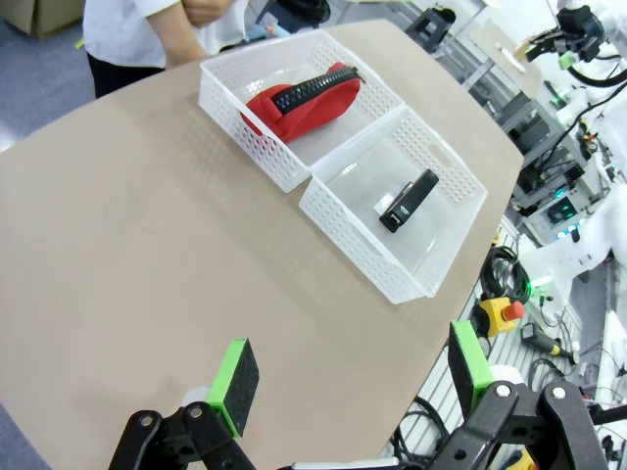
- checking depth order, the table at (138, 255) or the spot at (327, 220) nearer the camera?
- The closer one is the table at (138, 255).
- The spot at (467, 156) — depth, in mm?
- I'd estimate 747 millimetres.
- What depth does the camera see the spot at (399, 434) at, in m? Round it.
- 0.51 metres or so.
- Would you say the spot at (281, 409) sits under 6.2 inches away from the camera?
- No.
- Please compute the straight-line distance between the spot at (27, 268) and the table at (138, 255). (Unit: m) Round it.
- I'd say 0.13 metres.
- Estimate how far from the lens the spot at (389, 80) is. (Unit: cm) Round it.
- Somewhere near 74 centimetres.
